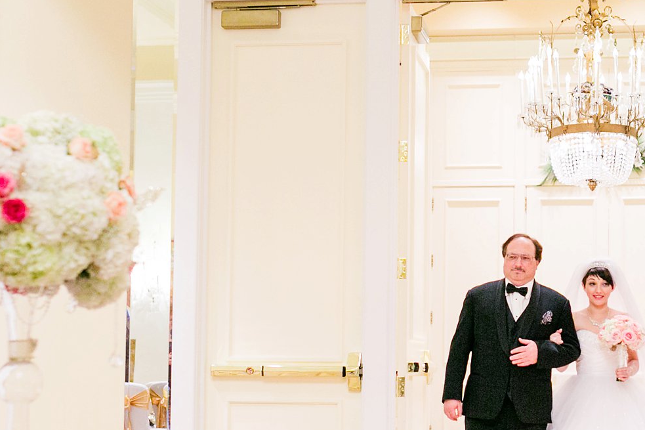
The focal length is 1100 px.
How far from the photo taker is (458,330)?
605cm

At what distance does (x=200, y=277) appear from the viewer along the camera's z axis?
6.19m

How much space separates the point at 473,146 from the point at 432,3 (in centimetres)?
562

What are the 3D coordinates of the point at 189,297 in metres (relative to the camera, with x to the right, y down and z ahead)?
(-0.72, 0.45, 6.16)

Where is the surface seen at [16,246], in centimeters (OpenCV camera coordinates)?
(-72, 8, 276)

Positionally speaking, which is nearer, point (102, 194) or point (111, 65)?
point (102, 194)

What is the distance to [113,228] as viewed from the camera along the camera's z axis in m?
2.88

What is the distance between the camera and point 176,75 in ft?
21.0

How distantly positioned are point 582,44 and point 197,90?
3.80 meters

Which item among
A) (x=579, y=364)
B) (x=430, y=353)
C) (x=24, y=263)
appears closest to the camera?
(x=24, y=263)

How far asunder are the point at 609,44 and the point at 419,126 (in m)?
5.11

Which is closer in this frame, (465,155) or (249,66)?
(249,66)

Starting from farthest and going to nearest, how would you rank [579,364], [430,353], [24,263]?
1. [430,353]
2. [579,364]
3. [24,263]

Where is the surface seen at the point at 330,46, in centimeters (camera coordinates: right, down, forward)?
(5, -93, 627)

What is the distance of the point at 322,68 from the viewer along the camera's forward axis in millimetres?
6264

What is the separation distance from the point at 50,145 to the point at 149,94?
356 centimetres

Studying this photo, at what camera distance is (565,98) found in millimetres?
9293

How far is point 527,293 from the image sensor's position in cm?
598

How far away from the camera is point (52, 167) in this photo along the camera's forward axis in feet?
9.15

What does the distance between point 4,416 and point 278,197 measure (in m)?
1.93

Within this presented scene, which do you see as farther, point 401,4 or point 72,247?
point 401,4

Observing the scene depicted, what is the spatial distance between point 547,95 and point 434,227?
2.37 metres

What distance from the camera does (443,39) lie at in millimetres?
11083
